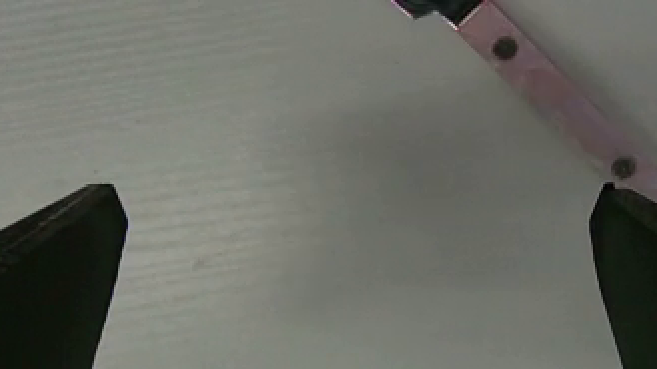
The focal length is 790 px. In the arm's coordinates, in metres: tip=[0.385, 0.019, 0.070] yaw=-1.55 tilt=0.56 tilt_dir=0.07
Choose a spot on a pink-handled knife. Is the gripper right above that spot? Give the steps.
Pink-handled knife: at (549, 97)
Spot straight below the gripper: (364, 100)
Offset right in the image ≈ 0.048 m
Offset up in the image ≈ 0.002 m
Image right, in the arm's axes = (cos(yaw), sin(yaw)) = (cos(-1.55), sin(-1.55)) = (0.021, -1.000)
Image up, in the arm's axes = (-sin(yaw), cos(yaw)) = (1.000, 0.021)
Move = offset right · image right + offset up · image up = 0.048 · (0.021, -1.000) + 0.002 · (1.000, 0.021) = (0.003, -0.048) m
Target = tip + move = (0.385, 0.019) + (0.003, -0.048) = (0.388, -0.029) m
Distance to move = √(0.003² + (-0.048)²) = 0.048 m
Lined up (within 0.02 m)? 0.048 ≥ 0.02, so no
